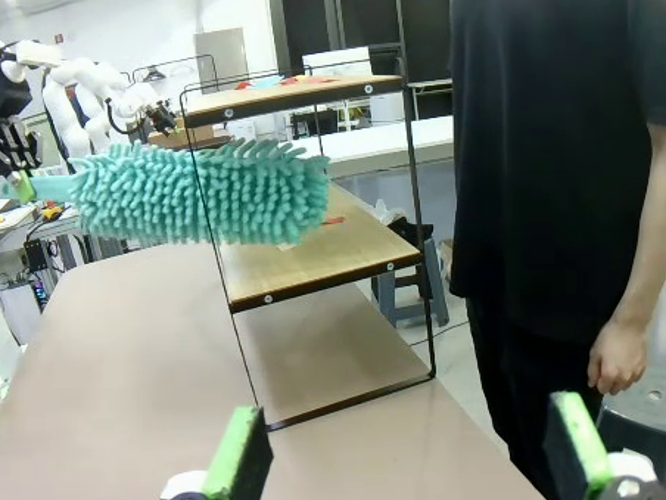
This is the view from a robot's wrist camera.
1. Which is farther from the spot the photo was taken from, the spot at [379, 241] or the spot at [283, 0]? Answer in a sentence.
Ranking the spot at [379, 241] and the spot at [283, 0] by depth, the farther comes out as the spot at [283, 0].
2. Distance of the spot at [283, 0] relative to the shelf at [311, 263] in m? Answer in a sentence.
The direct distance between the shelf at [311, 263] and the spot at [283, 0] works out to 6.599 m.
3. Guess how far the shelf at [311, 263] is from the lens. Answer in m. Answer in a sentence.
In camera coordinates, the shelf at [311, 263] has a depth of 0.561 m.
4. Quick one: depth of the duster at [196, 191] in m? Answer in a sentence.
The distance from the camera to the duster at [196, 191] comes out to 0.525 m.
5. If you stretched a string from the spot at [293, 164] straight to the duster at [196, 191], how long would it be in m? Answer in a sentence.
The direct distance between the spot at [293, 164] and the duster at [196, 191] works out to 0.103 m.
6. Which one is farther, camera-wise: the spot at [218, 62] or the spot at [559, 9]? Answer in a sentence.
Given the spot at [218, 62] and the spot at [559, 9], the farther one from the lens is the spot at [218, 62].
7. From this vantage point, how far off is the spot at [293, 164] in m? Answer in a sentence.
The photo places the spot at [293, 164] at a depth of 0.522 m.
